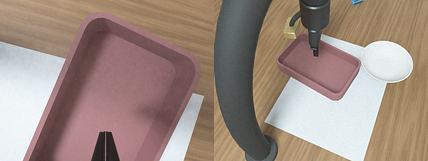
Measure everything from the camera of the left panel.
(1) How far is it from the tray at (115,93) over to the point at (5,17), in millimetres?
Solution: 217 millimetres
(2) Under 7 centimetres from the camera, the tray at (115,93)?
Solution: No
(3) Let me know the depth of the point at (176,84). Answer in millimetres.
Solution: 165 millimetres
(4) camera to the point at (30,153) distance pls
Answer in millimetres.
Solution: 139 millimetres
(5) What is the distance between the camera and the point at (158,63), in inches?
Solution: 6.8 inches
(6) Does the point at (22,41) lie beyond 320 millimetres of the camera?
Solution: No
